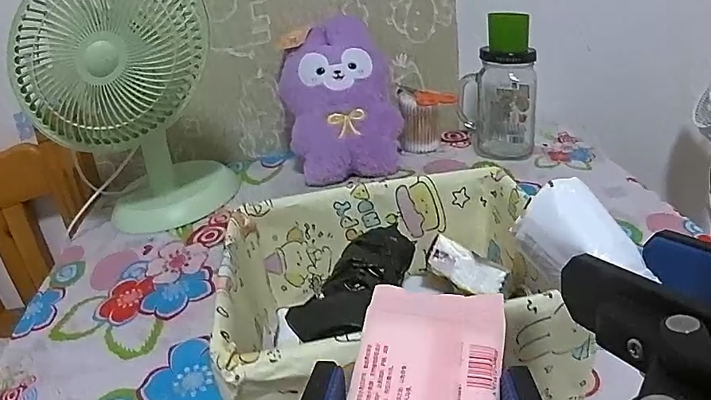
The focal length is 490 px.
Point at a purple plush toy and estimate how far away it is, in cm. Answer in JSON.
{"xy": [340, 107], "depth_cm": 55.3}
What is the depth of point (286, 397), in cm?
21.0
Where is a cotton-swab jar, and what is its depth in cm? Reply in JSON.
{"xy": [421, 118], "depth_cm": 62.5}
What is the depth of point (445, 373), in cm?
12.1
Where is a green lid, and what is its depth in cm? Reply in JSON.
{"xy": [508, 33], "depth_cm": 54.3}
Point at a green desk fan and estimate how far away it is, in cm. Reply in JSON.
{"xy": [111, 67], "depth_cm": 36.5}
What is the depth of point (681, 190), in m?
0.92
